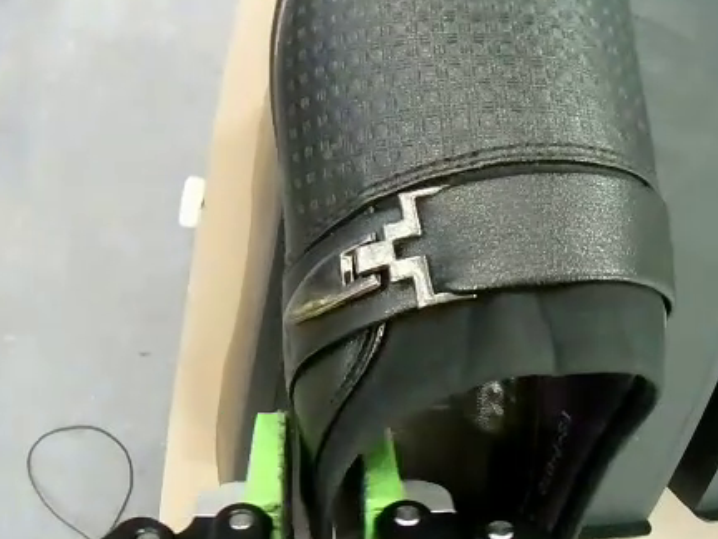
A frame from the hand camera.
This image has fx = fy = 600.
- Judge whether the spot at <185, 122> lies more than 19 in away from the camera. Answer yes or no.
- yes
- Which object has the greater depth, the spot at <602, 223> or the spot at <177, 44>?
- the spot at <177, 44>
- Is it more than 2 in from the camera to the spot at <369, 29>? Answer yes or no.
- yes
